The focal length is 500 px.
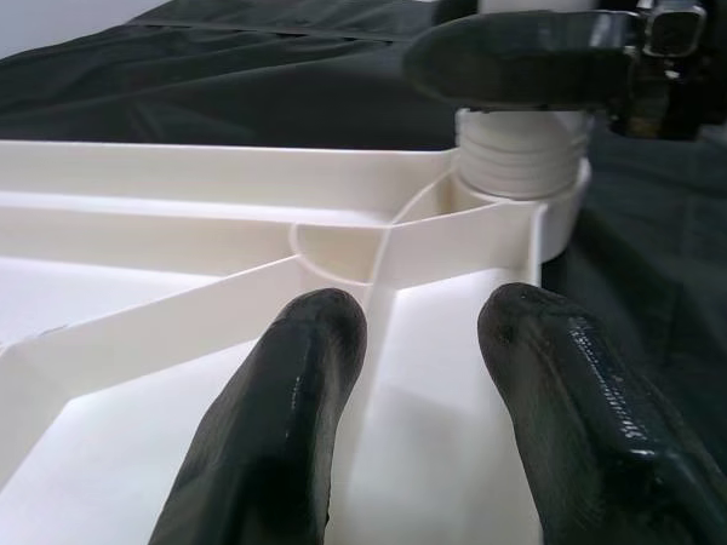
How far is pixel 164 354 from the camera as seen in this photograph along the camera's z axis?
189mm

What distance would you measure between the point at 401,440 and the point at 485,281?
0.075 metres

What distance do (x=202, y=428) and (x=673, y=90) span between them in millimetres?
145

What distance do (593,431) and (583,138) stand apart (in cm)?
14.1

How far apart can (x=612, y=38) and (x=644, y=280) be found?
4.62 inches

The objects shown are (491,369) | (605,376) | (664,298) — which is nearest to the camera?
(605,376)

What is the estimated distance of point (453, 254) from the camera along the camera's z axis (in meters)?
0.191

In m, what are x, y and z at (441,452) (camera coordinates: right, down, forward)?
(0.022, 0.051, 0.137)

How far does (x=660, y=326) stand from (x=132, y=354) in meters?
0.202

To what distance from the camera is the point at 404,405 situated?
151 millimetres

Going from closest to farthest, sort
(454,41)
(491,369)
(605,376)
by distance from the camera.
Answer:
1. (605,376)
2. (491,369)
3. (454,41)

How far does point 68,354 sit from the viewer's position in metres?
0.179

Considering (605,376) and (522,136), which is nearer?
(605,376)

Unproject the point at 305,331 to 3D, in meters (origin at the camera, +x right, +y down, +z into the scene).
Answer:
(-0.009, 0.009, 0.075)

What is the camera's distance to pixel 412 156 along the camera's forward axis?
202 mm

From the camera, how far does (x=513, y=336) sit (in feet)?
0.270

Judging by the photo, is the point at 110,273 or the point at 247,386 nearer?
the point at 247,386

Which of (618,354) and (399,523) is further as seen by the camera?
(399,523)

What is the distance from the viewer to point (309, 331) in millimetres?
75

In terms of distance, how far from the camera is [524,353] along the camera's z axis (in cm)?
7.7

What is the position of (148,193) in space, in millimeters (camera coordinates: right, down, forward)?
(-101, -37, 235)

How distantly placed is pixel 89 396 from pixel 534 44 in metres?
0.193

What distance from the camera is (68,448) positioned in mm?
171
